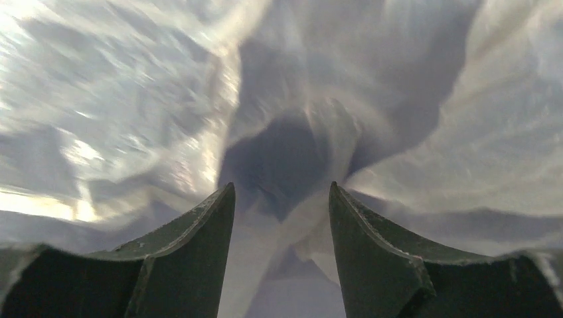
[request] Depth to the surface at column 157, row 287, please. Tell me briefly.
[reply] In camera coordinates, the surface at column 157, row 287 has a depth of 0.058 meters.
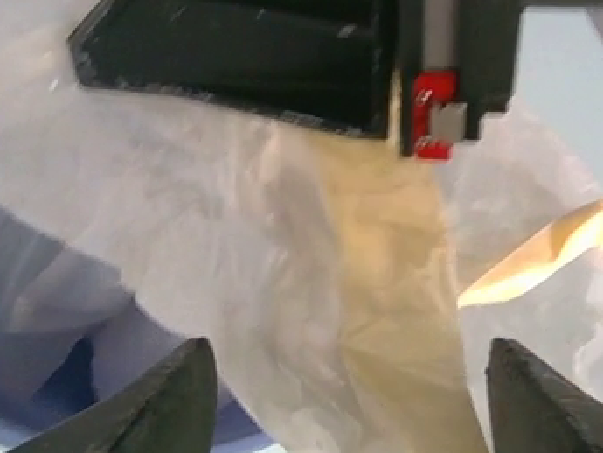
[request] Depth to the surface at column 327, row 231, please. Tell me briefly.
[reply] In camera coordinates, the surface at column 327, row 231 has a depth of 0.170 meters.
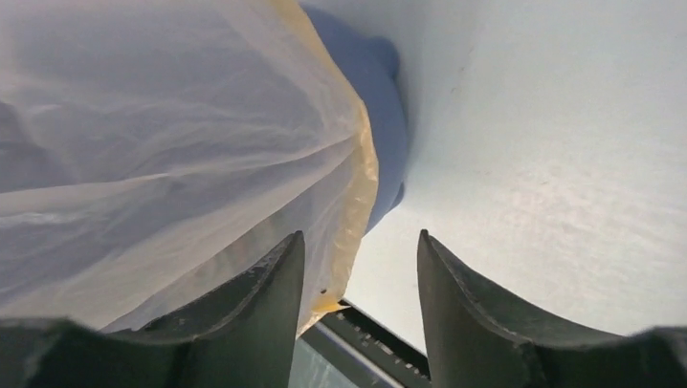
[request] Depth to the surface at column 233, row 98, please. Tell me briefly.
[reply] In camera coordinates, the surface at column 233, row 98 has a depth of 0.177 meters.
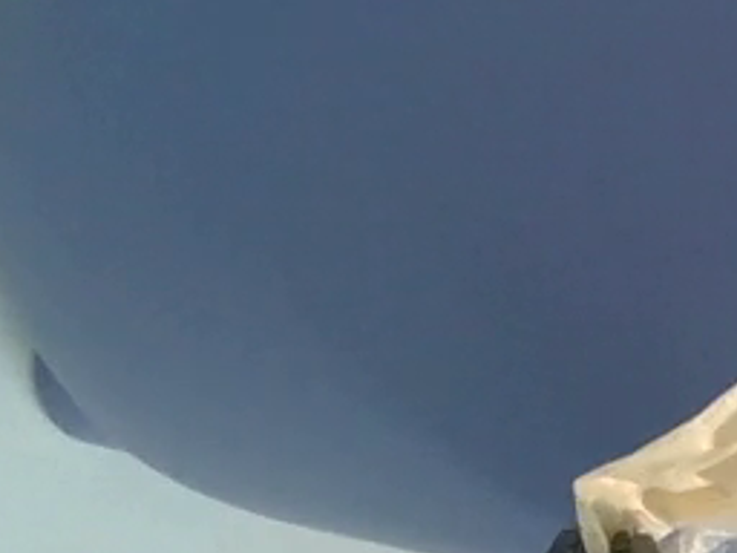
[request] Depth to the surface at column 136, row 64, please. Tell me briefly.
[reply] In camera coordinates, the surface at column 136, row 64 has a depth of 0.263 meters.
